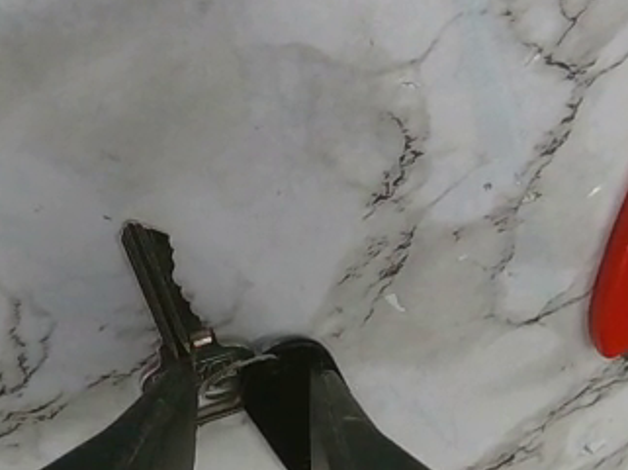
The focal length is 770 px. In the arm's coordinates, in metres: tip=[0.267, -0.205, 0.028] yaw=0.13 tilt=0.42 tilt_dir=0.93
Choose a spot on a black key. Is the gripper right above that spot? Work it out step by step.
Black key: pixel (165, 292)
Going straight down, the gripper lands at: (238, 355)
Error right in the image ≈ -0.014 m
Error up in the image ≈ 0.017 m
Image right, in the arm's axes = (cos(yaw), sin(yaw)) = (cos(0.13), sin(0.13)) = (0.992, 0.130)
Image up, in the arm's axes = (-sin(yaw), cos(yaw)) = (-0.130, 0.992)
Move = error right · image right + error up · image up = -0.014 · (0.992, 0.130) + 0.017 · (-0.130, 0.992) = (-0.016, 0.015) m
New position = tip + move = (0.267, -0.205) + (-0.016, 0.015) = (0.251, -0.190) m
Distance to move = √((-0.016)² + 0.015²) = 0.022 m
Lined up (within 0.02 m)? 0.022 ≥ 0.02, so no
